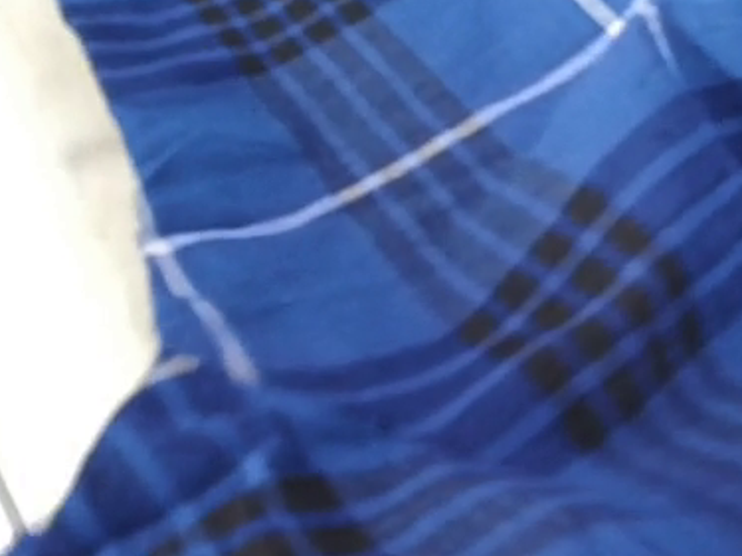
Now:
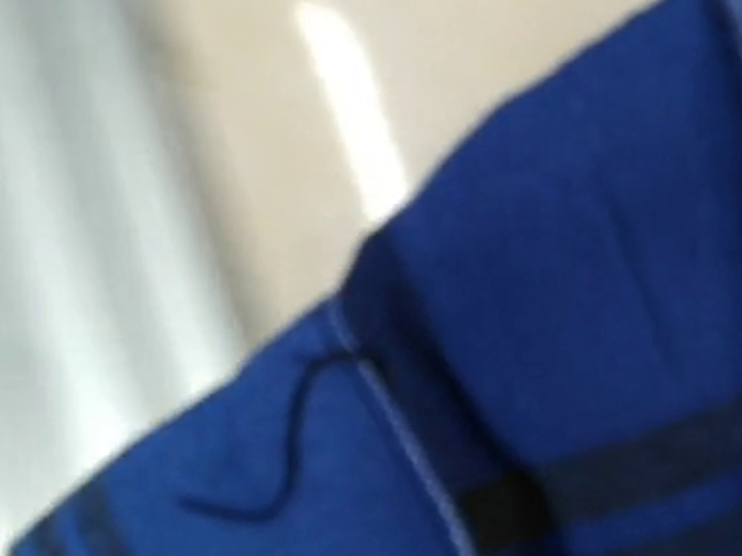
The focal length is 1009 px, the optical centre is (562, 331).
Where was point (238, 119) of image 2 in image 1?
[14, 477]
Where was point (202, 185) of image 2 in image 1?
[10, 515]
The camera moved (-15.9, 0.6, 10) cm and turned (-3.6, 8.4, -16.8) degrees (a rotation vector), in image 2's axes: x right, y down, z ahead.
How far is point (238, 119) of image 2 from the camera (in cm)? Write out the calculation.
In image 1: (14, 477)
Lens distortion: too large to triangulate
Estimated depth ~ 16.0 cm
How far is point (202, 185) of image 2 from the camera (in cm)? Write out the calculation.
In image 1: (10, 515)
Lens distortion: too large to triangulate
Estimated depth ~ 16.1 cm
